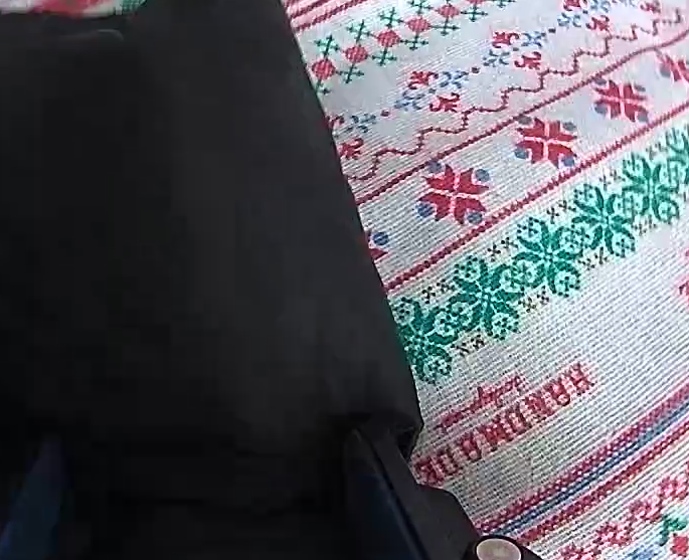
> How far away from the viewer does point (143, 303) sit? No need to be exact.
About 13 centimeters.
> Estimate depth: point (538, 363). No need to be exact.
About 14 centimeters.
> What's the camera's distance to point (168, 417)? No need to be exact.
About 13 centimeters.
